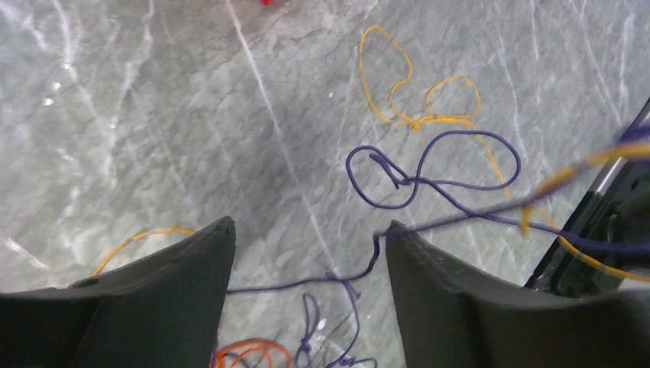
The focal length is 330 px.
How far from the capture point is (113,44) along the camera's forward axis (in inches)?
8.13

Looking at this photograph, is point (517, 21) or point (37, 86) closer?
point (37, 86)

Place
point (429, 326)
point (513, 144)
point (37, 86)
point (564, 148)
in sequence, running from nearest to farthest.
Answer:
point (429, 326) → point (37, 86) → point (513, 144) → point (564, 148)

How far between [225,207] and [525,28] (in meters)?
0.329

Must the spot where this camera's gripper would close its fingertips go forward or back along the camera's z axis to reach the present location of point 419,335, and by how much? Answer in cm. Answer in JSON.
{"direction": "back", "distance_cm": 5.2}

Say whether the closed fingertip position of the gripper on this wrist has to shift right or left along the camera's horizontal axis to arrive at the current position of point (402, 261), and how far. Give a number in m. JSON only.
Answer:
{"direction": "right", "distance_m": 0.034}

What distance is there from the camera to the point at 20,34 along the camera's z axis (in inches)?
7.53

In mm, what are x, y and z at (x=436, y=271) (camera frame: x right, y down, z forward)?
(30, 23, 87)

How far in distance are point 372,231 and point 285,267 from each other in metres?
0.073

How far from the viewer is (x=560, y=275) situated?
1.033ft

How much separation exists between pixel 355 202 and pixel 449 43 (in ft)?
0.548

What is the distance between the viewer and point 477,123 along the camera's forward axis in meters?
0.297

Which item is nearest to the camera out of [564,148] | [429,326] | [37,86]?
[429,326]

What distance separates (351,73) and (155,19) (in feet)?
0.461

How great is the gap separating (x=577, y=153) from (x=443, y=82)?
17.7 cm

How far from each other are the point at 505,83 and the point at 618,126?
16.5 cm

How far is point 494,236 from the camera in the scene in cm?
29.9

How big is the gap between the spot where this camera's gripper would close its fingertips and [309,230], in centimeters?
9.5

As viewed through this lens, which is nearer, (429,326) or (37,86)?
(429,326)

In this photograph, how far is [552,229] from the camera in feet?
1.060

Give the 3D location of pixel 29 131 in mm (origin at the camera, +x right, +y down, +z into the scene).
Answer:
(-172, -32, 191)

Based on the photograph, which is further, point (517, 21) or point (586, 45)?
point (586, 45)

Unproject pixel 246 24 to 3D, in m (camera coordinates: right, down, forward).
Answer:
(-0.055, -0.114, 0.234)

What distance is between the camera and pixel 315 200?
0.246m

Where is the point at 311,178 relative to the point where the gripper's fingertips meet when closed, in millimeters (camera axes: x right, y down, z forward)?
(-3, -23, 96)

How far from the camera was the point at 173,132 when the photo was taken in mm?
216

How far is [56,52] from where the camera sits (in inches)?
7.74
